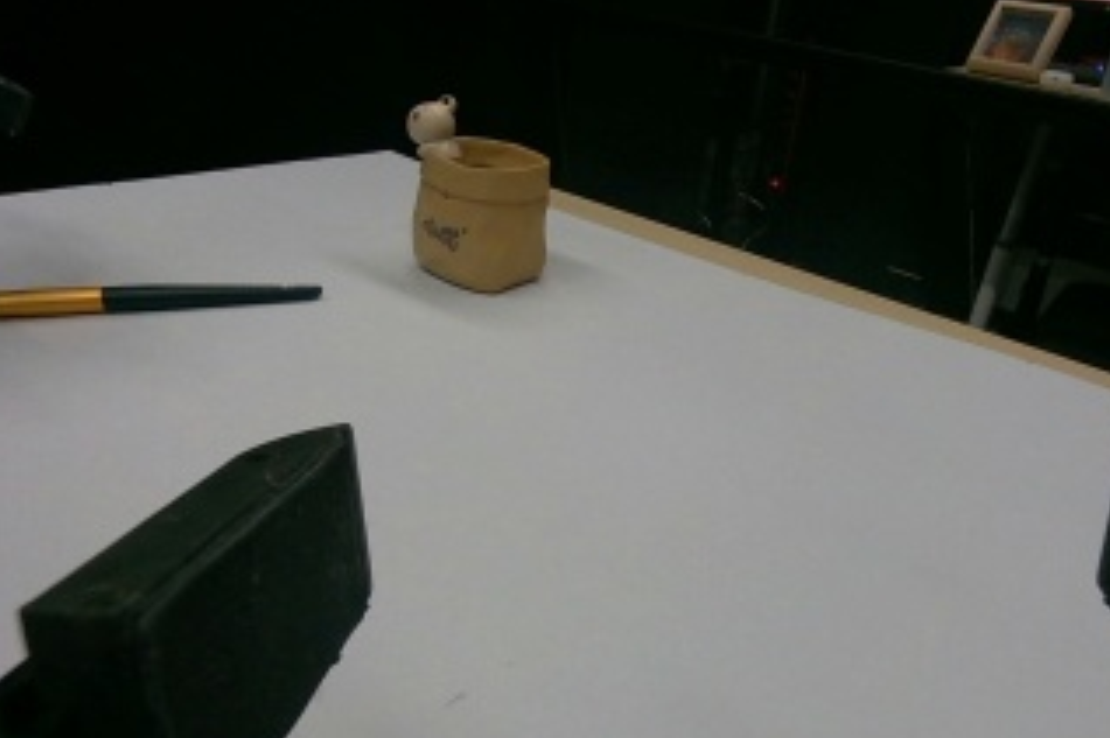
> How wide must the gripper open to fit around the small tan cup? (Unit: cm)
7.8
